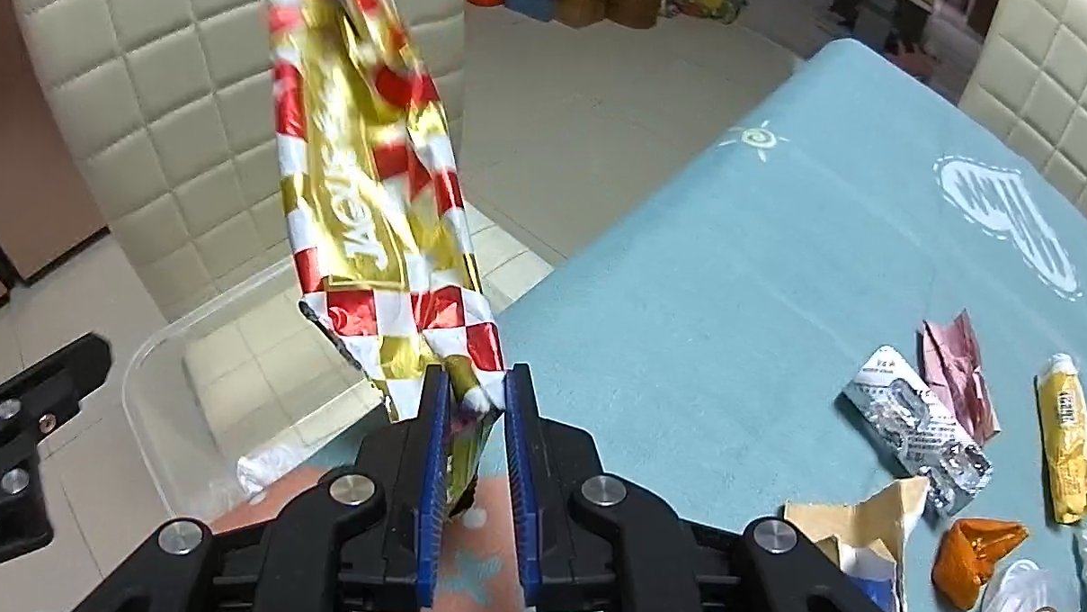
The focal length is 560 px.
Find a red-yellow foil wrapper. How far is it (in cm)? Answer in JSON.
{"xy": [378, 234], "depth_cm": 13.9}
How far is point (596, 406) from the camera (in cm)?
17.8
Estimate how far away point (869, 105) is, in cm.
33.5
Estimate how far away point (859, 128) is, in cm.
30.9
